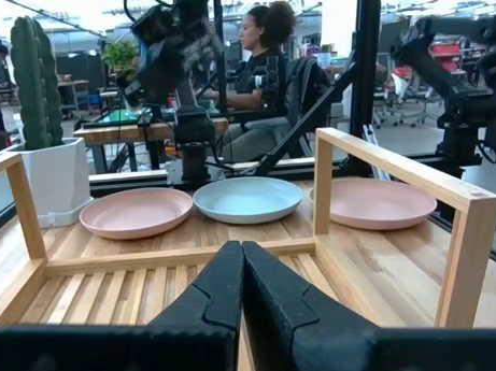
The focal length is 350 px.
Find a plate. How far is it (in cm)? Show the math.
Pixel: (239, 200)
Opposite edges: (194, 201), (300, 201)
Span in the image = 300 - 194 = 106 px
Physical span ~ 19.2 cm
Distance from the camera = focal length * physical span / span in the image = 350 * 19.2 / 106 = 63.4 cm
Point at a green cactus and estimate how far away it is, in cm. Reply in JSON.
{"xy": [31, 50], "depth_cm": 55.6}
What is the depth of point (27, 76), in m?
0.564
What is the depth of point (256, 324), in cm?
8.2
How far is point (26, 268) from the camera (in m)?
0.435
